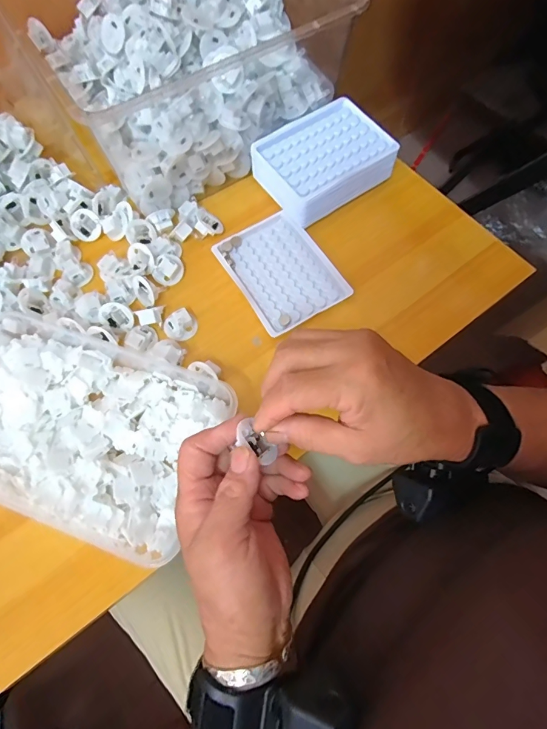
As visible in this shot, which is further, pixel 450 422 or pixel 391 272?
pixel 391 272

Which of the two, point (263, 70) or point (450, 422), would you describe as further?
point (263, 70)

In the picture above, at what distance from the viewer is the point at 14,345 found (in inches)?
14.49

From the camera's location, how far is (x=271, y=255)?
43.4 centimetres

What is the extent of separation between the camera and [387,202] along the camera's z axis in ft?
1.463

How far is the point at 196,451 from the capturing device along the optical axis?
0.833 feet

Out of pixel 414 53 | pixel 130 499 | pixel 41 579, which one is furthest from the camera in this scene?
pixel 414 53

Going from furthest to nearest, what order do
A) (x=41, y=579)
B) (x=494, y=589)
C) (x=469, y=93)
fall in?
1. (x=469, y=93)
2. (x=41, y=579)
3. (x=494, y=589)

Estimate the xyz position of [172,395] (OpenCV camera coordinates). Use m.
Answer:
(-0.090, 0.027, 0.366)

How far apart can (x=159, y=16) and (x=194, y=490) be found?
453 millimetres

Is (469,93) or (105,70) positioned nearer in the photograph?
(105,70)

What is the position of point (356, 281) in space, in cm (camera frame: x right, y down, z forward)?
(8.5, -8.5, 41.5)

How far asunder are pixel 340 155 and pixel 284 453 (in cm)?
33.4

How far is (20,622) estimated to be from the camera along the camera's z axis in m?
0.337

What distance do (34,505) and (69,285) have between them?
214mm

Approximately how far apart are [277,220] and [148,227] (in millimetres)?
140

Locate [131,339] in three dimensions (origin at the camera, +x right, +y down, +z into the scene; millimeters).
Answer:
(-134, -23, 386)

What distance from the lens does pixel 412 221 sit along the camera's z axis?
0.443 meters

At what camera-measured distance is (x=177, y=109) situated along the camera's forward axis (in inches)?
15.75

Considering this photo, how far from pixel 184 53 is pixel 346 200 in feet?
0.732

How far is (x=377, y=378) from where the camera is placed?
22.0cm

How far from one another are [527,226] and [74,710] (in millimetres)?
1396

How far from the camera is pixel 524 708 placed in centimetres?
17.2
